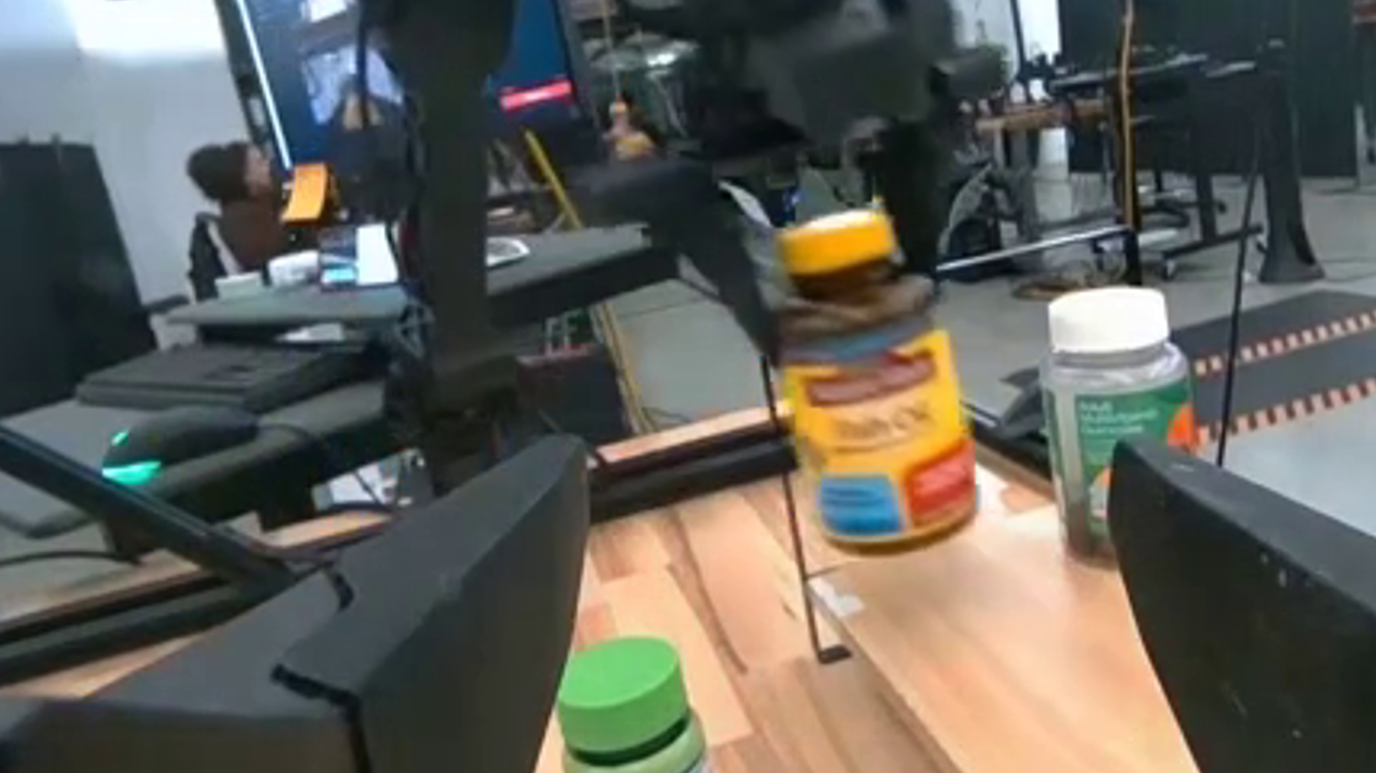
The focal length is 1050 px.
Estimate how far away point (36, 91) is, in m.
4.175
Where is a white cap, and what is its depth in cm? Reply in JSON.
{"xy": [1108, 322], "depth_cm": 44.7}
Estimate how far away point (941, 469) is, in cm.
43.3
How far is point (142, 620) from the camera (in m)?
0.684
